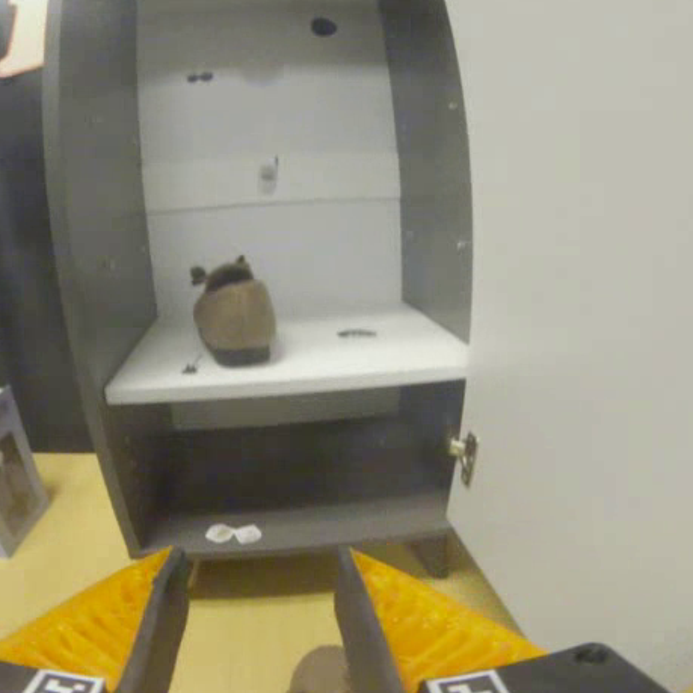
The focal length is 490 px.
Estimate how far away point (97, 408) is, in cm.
41.3
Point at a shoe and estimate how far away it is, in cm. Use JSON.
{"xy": [236, 322], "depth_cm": 44.5}
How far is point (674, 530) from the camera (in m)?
0.183
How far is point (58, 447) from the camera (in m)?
0.956
